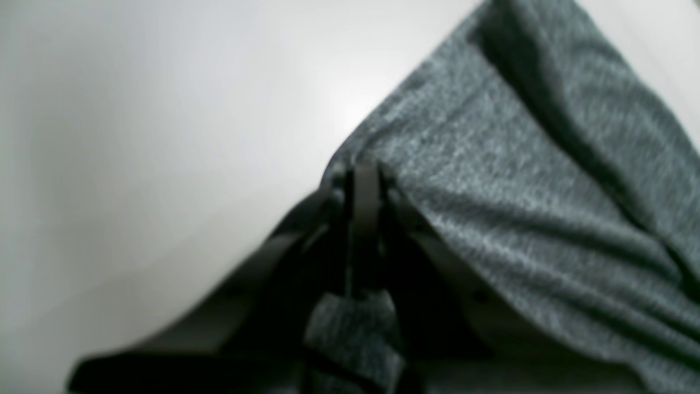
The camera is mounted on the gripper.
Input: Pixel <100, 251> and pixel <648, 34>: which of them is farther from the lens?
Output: pixel <648, 34>
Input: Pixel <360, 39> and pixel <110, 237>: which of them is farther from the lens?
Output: pixel <360, 39>
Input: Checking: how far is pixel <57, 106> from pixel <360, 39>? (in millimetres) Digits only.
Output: 104
